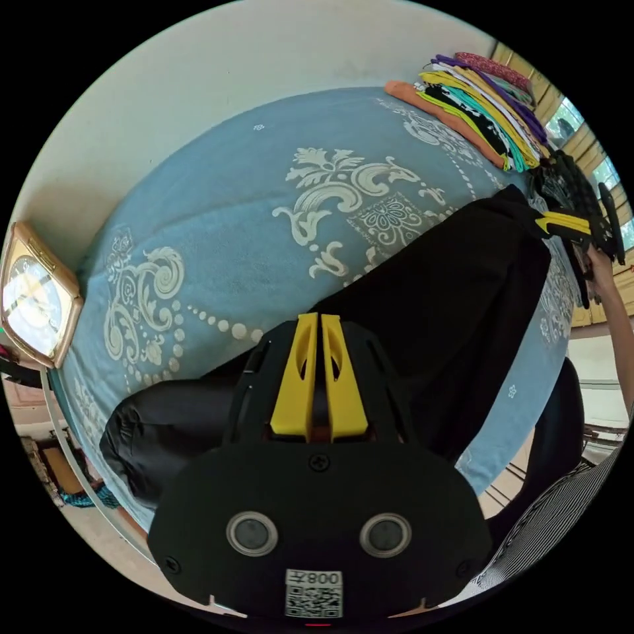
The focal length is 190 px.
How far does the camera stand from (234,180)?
235 millimetres

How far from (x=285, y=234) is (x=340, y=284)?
10.0 cm

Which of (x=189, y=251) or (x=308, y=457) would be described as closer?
(x=308, y=457)

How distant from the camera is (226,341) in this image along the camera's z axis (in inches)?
8.49

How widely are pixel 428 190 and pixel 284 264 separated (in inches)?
11.23

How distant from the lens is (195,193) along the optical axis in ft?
0.761

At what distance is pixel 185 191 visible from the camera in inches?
9.13

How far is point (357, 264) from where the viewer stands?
228 mm

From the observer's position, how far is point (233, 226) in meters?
0.229

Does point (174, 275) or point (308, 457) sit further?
point (174, 275)

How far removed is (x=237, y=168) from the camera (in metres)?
0.237

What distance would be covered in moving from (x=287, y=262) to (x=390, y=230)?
15.1 centimetres

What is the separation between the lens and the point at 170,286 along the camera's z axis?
0.220 meters

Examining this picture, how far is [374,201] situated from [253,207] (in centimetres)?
17.9

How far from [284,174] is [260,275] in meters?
0.176

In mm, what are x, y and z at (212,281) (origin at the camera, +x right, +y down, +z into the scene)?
(-145, -54, 222)

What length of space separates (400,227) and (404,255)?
4.4 centimetres

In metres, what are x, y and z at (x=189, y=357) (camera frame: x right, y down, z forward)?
(-0.179, 0.049, 0.212)

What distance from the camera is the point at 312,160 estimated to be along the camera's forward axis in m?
0.242

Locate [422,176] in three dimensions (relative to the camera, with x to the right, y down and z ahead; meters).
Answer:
(0.187, -0.269, 0.247)
